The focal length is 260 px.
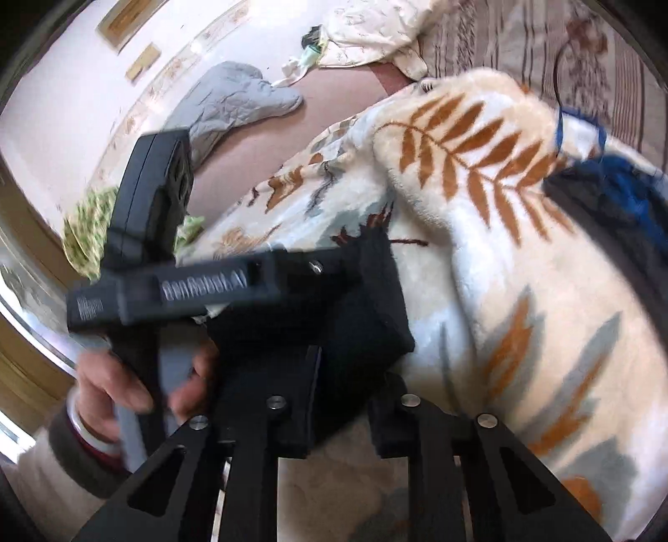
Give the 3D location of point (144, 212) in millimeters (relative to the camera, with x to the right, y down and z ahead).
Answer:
(-89, -34, 88)

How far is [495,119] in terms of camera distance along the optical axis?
131 mm

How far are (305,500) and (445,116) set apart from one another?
25.7cm

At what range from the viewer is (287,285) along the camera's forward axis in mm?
92

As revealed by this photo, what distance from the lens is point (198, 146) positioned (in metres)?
0.503

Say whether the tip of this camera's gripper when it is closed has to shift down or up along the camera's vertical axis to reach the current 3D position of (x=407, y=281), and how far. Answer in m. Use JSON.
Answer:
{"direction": "up", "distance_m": 0.040}

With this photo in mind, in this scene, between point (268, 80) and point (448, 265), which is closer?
point (448, 265)

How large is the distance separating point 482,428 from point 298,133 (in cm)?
63.6

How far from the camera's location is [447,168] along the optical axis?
0.475ft

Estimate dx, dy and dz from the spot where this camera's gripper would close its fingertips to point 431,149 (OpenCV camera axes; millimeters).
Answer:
(62, -132, 23)

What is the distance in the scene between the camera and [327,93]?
47.3 centimetres

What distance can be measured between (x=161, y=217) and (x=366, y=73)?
0.598 m

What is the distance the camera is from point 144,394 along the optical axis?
10.4 cm

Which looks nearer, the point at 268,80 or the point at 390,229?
the point at 390,229

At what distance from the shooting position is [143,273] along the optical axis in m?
0.077

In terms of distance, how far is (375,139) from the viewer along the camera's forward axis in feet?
0.595

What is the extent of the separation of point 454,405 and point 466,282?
0.051 m

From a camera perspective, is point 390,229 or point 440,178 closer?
point 440,178

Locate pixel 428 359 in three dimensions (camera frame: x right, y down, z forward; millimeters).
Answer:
(40, 33, 110)

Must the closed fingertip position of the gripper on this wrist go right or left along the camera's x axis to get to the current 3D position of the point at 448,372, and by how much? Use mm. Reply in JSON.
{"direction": "right", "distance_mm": 45}

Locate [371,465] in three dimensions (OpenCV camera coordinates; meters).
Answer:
(0.014, 0.080, 0.095)

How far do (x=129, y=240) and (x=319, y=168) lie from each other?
0.282 m

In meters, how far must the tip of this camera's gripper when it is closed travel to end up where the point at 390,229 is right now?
0.104

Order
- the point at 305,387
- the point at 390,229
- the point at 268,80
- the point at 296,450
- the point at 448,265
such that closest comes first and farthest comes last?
1. the point at 296,450
2. the point at 305,387
3. the point at 448,265
4. the point at 390,229
5. the point at 268,80

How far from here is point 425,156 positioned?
0.499ft

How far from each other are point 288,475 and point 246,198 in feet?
1.840

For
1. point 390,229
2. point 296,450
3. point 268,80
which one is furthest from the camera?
point 268,80
